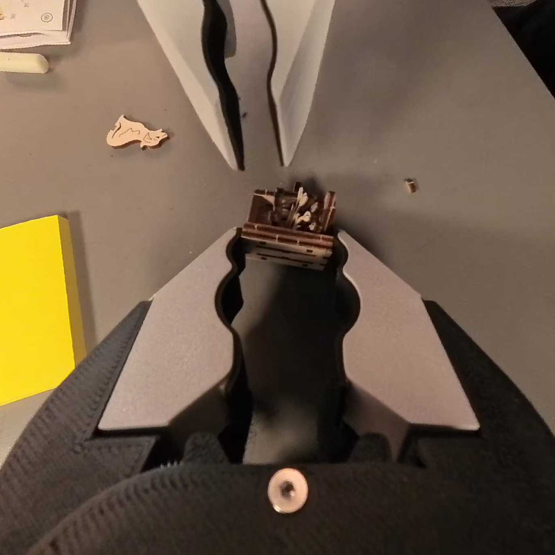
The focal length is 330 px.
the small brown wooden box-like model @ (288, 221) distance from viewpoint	13.4 cm
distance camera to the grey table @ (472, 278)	14.3 cm
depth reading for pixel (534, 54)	27.7 cm
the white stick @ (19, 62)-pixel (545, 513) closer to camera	pixel (545, 513)
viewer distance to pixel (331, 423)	13.3 cm
